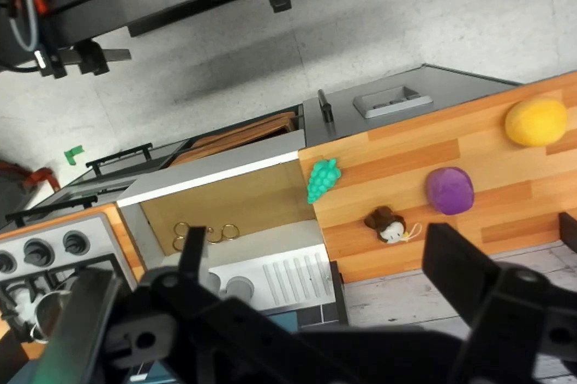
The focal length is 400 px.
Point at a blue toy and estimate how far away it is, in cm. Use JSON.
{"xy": [323, 180], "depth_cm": 60.5}
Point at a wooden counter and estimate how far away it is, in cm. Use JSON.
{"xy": [404, 158], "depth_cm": 59.4}
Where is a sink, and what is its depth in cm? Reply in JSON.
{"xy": [251, 196], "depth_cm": 75.1}
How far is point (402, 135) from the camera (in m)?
0.58
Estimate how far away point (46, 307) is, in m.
0.72
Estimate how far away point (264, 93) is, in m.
1.17
